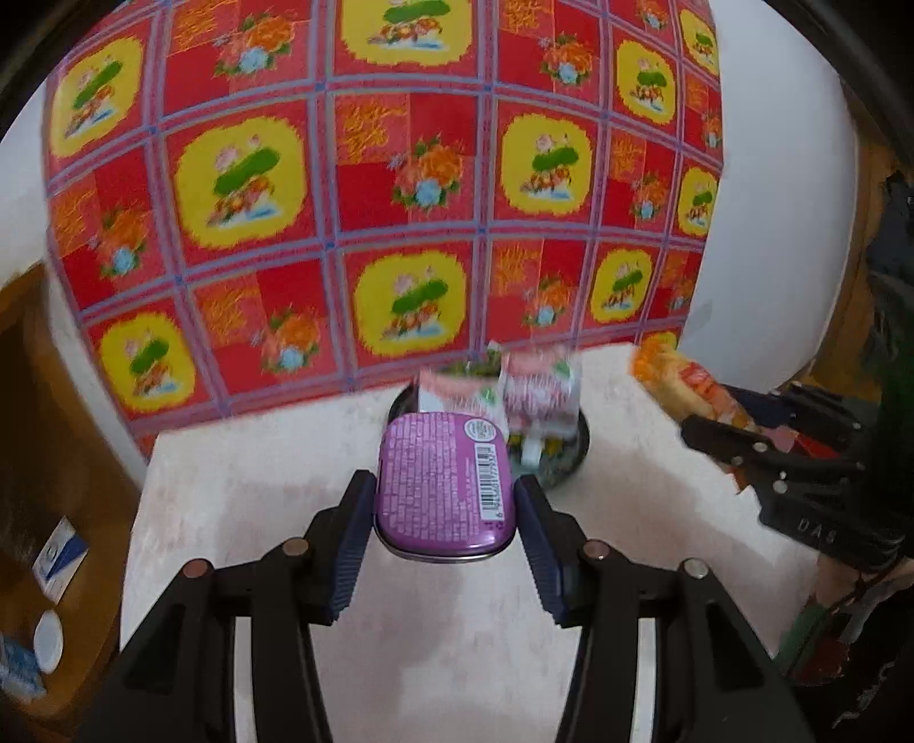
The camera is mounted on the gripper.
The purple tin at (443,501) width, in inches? 1.8 in
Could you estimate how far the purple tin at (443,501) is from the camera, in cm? 11.0 cm
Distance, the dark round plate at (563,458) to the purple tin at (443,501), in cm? 19.2 cm
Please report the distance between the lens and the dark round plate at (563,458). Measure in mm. 273 mm
